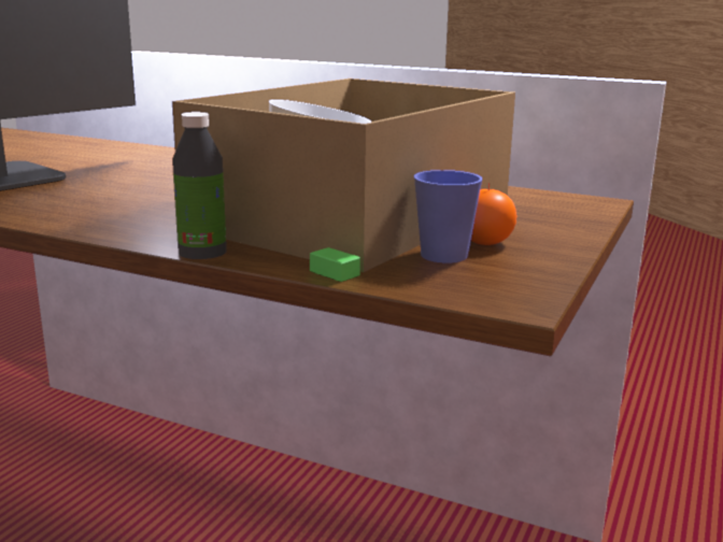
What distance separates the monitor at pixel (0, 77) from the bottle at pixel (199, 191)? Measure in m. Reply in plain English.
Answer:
It's about 0.58m.
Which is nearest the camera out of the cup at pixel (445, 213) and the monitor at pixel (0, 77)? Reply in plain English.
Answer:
The cup is closest.
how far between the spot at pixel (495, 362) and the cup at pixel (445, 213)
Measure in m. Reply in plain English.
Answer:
Close to 0.76m.
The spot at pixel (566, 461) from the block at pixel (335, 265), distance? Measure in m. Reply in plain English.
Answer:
Approximately 0.95m.
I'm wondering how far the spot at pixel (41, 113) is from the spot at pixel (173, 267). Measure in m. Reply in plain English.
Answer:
It comes to 0.58m.
